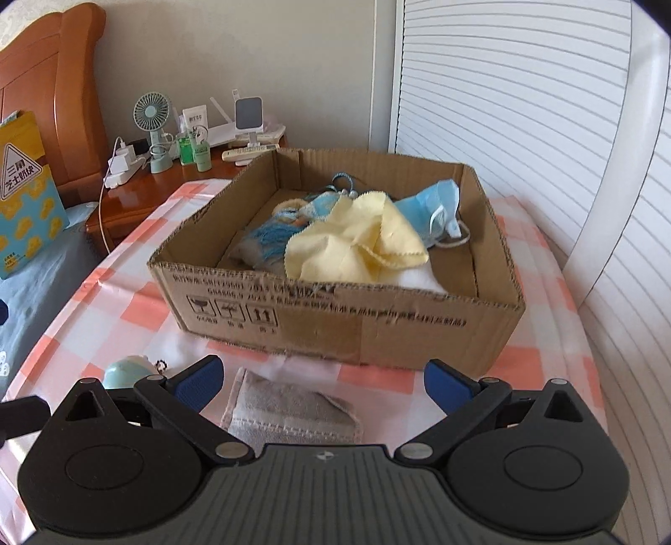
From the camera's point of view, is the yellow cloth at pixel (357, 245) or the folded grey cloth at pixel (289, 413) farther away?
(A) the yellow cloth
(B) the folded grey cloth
A

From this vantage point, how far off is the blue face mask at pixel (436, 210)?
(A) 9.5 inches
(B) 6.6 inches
A

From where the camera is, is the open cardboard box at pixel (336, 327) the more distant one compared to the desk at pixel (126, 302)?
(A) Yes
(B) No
B

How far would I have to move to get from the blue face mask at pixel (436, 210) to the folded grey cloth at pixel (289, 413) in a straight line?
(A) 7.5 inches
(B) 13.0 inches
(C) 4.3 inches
A

